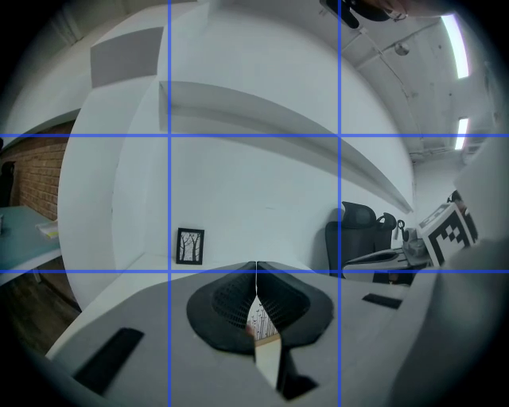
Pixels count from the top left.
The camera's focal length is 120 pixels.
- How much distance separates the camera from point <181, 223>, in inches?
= 18.2
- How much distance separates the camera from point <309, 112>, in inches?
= 17.8
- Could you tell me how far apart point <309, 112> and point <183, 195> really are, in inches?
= 26.6
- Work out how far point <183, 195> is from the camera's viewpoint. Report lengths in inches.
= 18.3
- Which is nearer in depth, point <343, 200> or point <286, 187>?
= point <286, 187>
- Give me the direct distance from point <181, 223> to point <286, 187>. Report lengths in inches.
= 21.0
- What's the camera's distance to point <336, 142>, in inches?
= 22.6
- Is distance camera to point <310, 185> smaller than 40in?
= Yes.
